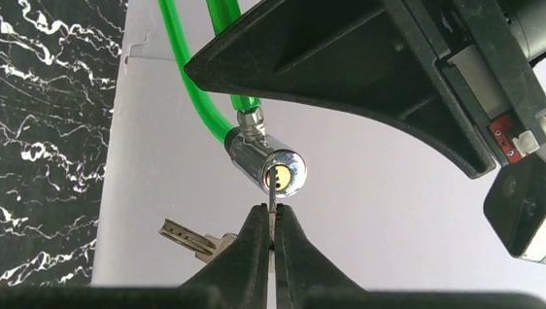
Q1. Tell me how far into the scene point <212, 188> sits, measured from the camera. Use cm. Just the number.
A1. 73.2

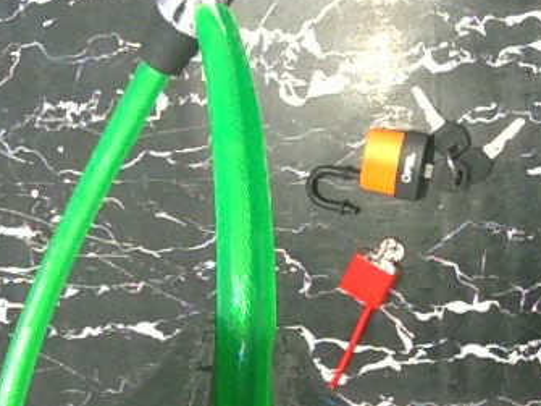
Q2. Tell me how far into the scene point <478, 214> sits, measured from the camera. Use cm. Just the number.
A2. 48.6

